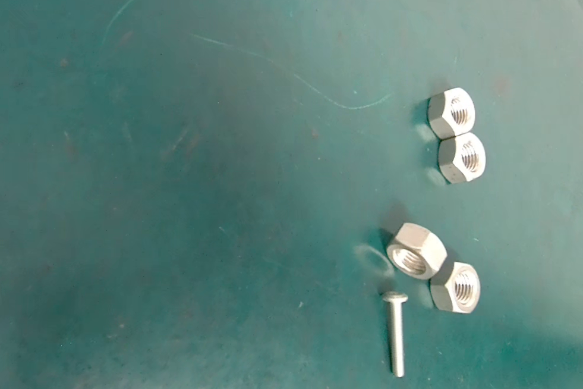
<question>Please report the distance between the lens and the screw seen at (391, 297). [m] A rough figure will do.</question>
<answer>0.19</answer>
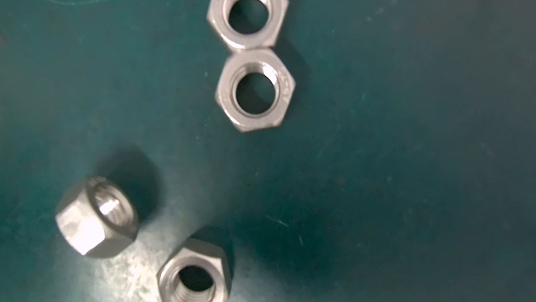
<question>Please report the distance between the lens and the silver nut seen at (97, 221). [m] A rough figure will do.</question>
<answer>0.09</answer>
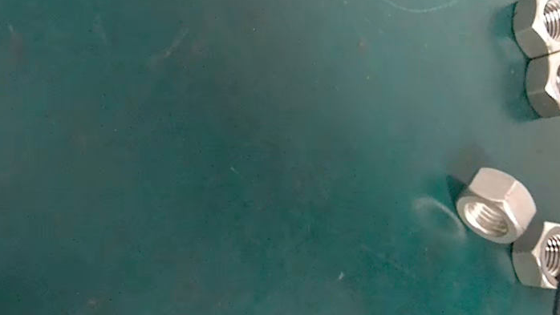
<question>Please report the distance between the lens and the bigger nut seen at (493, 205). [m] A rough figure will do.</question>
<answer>0.18</answer>
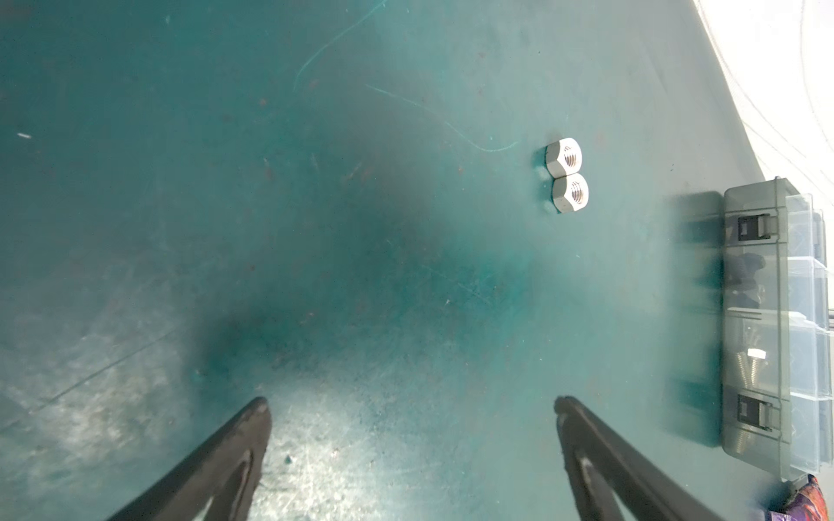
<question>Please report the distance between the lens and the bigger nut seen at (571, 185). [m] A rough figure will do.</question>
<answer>0.20</answer>
